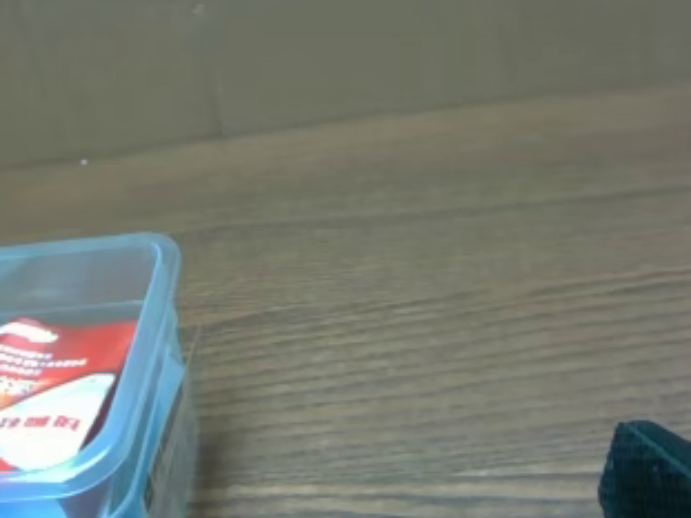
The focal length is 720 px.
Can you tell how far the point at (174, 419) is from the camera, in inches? 11.3 in
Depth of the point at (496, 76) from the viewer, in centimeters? 60.7 cm
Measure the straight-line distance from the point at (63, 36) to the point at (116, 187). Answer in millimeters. 137 mm
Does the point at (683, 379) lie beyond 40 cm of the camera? no
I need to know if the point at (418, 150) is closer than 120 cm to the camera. yes
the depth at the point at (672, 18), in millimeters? 588 mm
